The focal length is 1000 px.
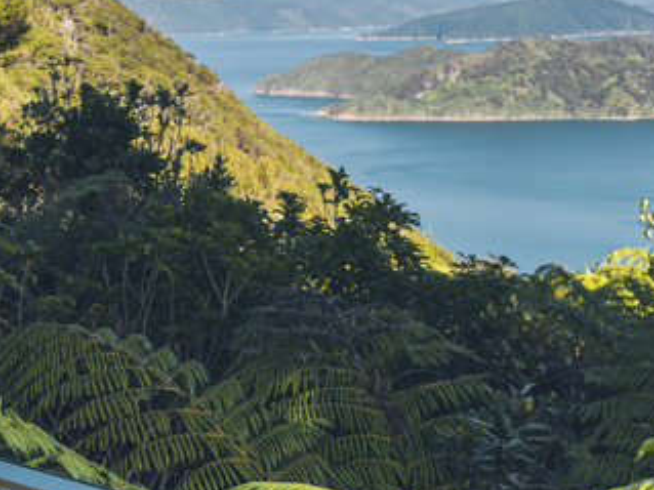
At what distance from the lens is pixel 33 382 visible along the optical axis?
2933 millimetres

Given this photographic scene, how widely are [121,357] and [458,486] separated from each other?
127 centimetres

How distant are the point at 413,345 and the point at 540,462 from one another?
904 millimetres

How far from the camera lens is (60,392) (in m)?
2.90

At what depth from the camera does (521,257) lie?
2076 inches

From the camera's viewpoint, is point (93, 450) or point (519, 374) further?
point (519, 374)

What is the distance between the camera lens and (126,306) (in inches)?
195

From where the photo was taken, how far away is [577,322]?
606 centimetres

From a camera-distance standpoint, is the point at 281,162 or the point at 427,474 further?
the point at 281,162

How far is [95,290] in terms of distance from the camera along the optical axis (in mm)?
4780

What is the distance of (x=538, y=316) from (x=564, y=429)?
1.39 meters

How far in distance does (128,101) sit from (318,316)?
4.49 m

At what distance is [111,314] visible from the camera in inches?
188

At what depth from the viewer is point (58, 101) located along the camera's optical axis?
8277mm

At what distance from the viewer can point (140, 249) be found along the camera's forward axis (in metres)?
4.86

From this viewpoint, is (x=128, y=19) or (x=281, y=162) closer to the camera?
(x=281, y=162)

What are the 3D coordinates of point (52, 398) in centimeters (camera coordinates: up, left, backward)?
(-46, 81, -287)

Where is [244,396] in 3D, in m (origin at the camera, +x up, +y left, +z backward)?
(-0.53, 0.29, -3.45)

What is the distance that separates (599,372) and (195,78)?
109 feet

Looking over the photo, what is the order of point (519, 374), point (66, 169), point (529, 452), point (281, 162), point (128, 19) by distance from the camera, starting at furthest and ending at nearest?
point (128, 19)
point (281, 162)
point (66, 169)
point (519, 374)
point (529, 452)

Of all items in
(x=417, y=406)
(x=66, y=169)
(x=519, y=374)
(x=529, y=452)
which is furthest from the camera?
(x=66, y=169)

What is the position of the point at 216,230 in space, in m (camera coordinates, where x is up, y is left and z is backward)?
(0.07, 0.57, -5.04)

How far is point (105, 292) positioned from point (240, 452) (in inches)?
78.9
